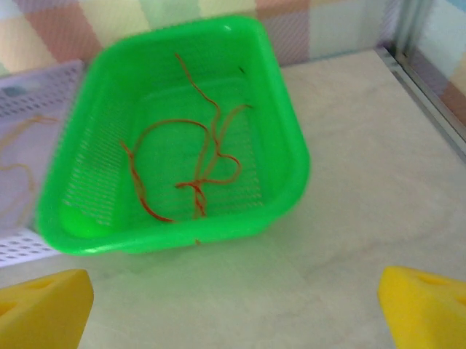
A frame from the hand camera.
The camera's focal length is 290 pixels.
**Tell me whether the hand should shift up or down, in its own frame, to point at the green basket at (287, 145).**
down

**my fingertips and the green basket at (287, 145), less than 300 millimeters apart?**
yes

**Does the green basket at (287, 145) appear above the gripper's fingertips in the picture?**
yes

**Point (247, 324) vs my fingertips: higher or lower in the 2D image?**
lower

